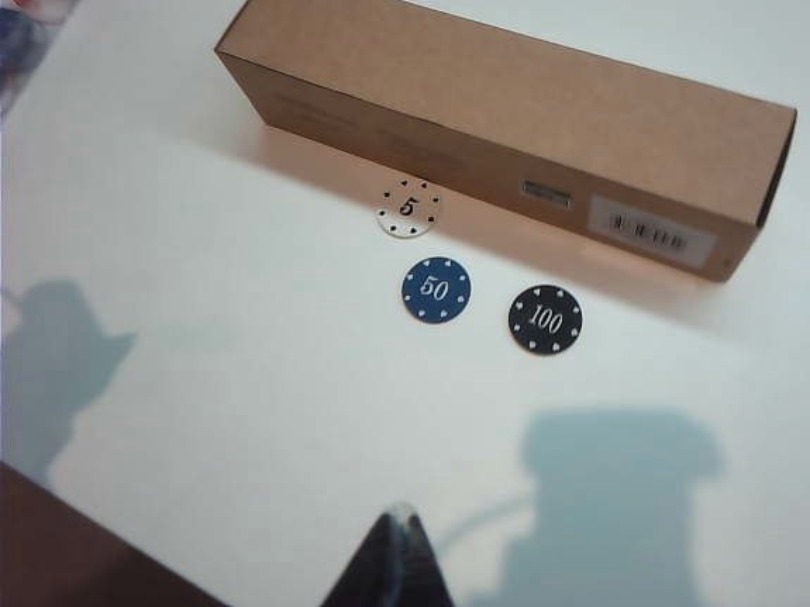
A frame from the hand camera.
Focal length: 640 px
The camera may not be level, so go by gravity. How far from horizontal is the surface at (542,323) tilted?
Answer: 0°
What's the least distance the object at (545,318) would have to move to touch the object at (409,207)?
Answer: 6.6 centimeters
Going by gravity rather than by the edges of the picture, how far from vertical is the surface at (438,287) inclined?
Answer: 90°
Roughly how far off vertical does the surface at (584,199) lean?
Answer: 3°
